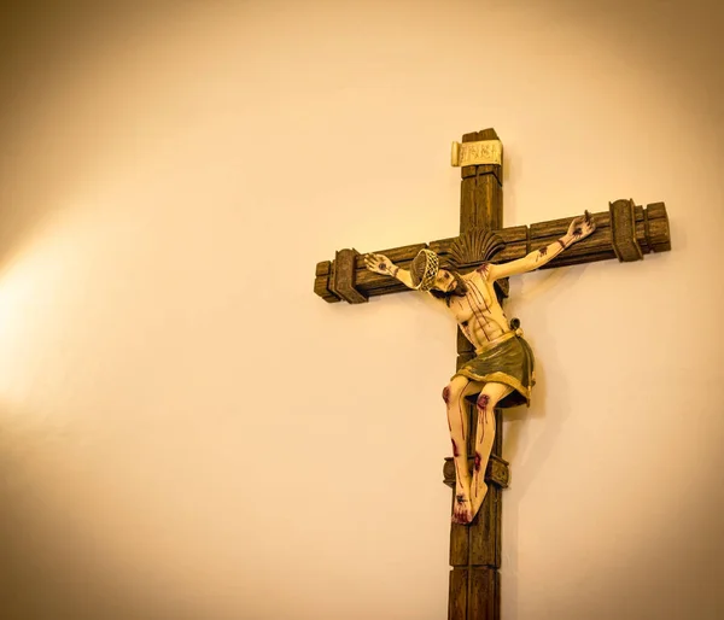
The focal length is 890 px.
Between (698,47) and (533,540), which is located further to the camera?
(698,47)

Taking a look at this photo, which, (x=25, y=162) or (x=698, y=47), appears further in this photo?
(x=25, y=162)

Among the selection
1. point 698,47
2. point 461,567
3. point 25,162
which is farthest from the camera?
point 25,162

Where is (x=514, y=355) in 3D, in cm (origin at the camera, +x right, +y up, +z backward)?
(50, -15, -291)

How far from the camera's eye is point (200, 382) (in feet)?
12.3

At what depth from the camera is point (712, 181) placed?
3.11 meters

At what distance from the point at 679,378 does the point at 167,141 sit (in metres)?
2.78

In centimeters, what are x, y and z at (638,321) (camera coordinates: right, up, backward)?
(93, -4, -299)

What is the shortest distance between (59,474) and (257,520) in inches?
42.7

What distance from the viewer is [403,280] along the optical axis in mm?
3191

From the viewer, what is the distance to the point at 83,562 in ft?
12.0

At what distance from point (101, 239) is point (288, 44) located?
4.38ft

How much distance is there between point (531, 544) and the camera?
2865 millimetres

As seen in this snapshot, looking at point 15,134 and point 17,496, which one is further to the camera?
point 15,134

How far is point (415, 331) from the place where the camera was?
3.36m

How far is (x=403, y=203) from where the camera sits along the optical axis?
3.64m

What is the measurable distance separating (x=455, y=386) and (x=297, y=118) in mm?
1776

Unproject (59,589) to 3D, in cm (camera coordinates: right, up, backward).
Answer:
(-124, -114, -365)

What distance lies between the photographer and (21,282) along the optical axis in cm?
455

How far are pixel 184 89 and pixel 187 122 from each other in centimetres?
24

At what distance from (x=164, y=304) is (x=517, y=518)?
1.91 metres

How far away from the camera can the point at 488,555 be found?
2787mm

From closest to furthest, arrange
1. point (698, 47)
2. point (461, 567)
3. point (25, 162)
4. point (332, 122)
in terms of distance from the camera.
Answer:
point (461, 567), point (698, 47), point (332, 122), point (25, 162)
